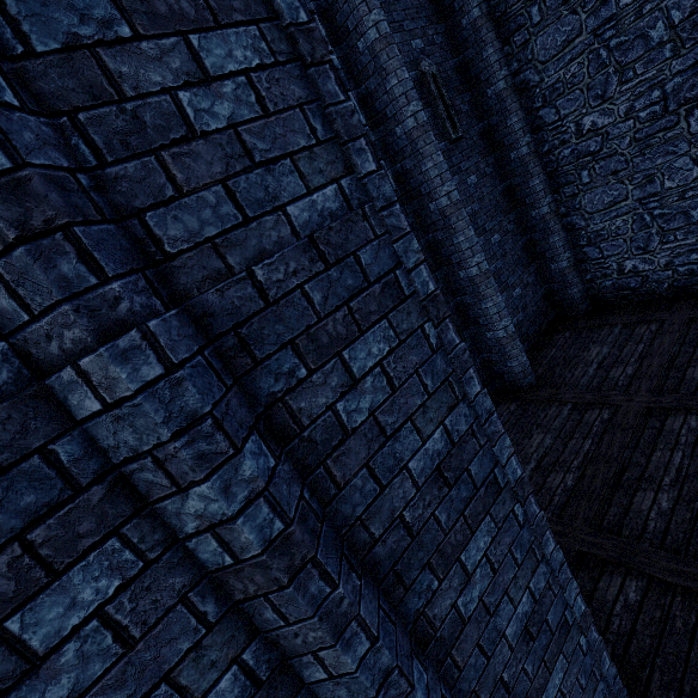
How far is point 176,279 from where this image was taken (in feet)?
4.99

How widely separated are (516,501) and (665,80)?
8788 millimetres

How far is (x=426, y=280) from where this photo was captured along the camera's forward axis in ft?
7.45

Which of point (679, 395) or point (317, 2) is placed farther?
point (317, 2)

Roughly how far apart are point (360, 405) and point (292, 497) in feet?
1.88

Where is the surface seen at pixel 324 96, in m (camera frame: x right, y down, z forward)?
(-0.12, -1.26, 1.93)

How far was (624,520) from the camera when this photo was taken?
4.96m

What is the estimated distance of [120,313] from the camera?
1264mm

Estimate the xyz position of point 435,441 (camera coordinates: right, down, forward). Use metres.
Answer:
(0.52, 0.55, 2.25)

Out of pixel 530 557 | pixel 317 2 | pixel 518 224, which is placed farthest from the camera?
pixel 518 224

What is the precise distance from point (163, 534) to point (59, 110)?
154 cm

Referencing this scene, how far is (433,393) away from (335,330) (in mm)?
763

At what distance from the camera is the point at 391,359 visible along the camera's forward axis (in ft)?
6.88

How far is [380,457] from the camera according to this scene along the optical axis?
6.63ft

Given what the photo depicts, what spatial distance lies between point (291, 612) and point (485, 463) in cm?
152

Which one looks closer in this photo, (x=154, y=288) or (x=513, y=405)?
(x=154, y=288)

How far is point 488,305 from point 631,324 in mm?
3650

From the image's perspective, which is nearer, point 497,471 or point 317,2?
point 497,471

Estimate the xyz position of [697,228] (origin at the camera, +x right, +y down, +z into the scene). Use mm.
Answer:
(7263, -2493, 7819)

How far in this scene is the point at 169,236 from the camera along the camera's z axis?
151 centimetres

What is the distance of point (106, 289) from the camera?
1245 millimetres

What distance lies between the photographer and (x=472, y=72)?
348 inches

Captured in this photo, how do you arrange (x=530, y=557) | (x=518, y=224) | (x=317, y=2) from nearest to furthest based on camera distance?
1. (x=530, y=557)
2. (x=317, y=2)
3. (x=518, y=224)
